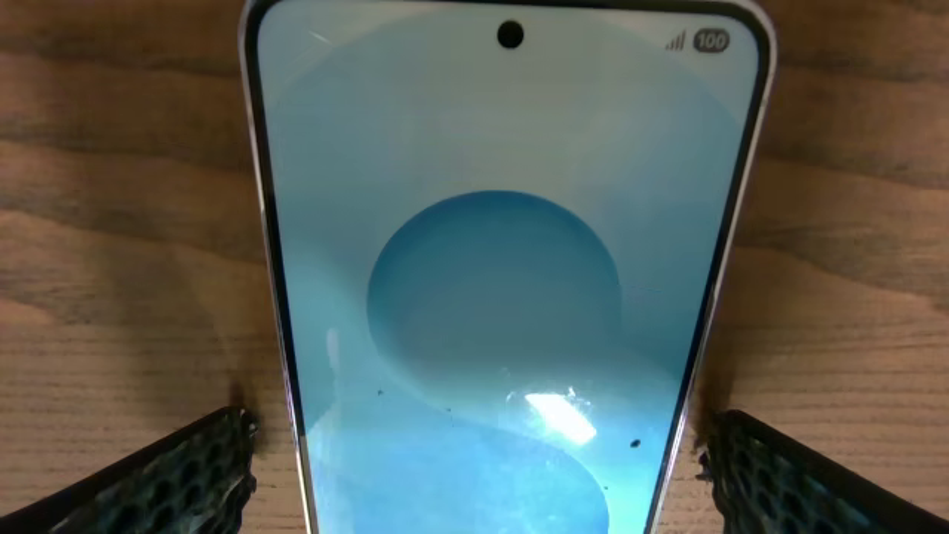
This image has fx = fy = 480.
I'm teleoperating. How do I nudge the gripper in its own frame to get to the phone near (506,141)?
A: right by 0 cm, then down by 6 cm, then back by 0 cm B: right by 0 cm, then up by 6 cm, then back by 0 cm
B: right by 0 cm, then up by 6 cm, then back by 0 cm
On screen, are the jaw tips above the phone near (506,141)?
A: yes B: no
B: no
